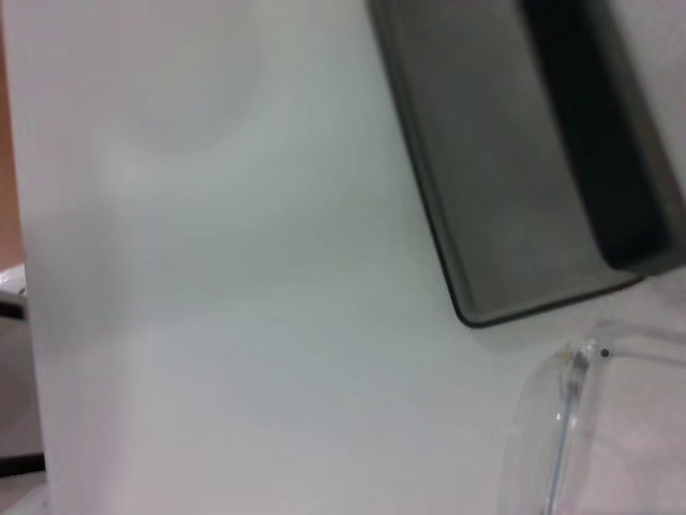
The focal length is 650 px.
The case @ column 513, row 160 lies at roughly 10.3 in from the camera.
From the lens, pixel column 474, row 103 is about 10.5 in away.
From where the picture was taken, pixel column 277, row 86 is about 11.1 in away.
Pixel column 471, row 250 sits 10.1 in from the camera.
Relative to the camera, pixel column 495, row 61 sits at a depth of 10.6 in.
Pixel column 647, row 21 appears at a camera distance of 10.4 in.
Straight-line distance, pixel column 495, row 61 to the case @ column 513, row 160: 1.7 in.
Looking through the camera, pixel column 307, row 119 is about 11.0 in away.
